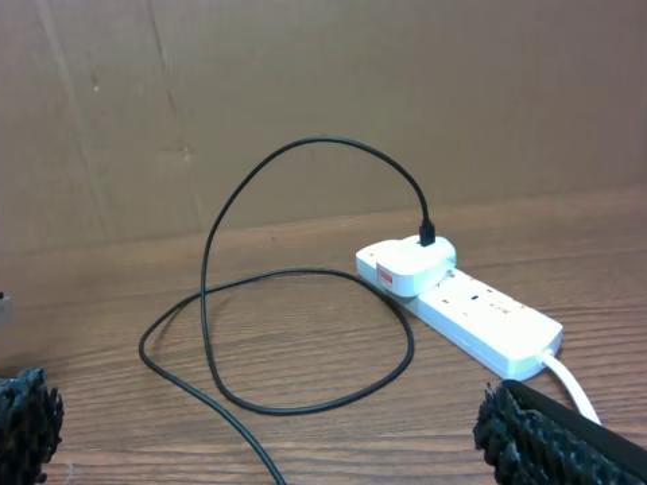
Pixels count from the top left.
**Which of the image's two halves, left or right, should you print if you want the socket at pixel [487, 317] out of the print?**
Left.

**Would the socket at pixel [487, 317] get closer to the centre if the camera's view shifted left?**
No.

